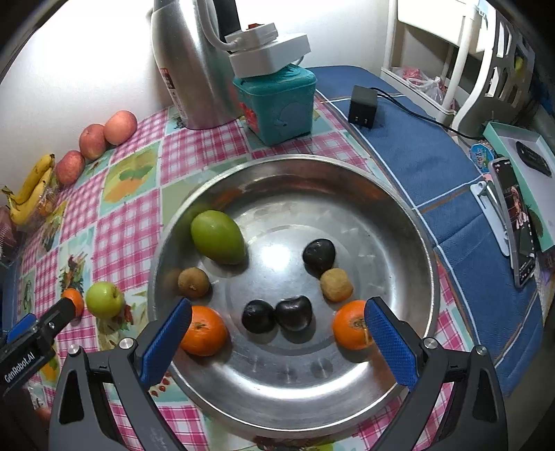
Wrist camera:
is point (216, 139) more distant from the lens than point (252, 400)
Yes.
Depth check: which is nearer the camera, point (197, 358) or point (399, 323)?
Checking point (197, 358) against point (399, 323), the one with less depth is point (399, 323).
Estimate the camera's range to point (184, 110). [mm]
In camera coordinates, point (184, 110) has a depth of 254 mm.
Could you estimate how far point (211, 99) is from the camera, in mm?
Along the camera's viewing axis, point (211, 99) is 246 mm out.
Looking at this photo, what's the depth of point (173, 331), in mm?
The range from the camera to point (173, 331) is 86 mm.
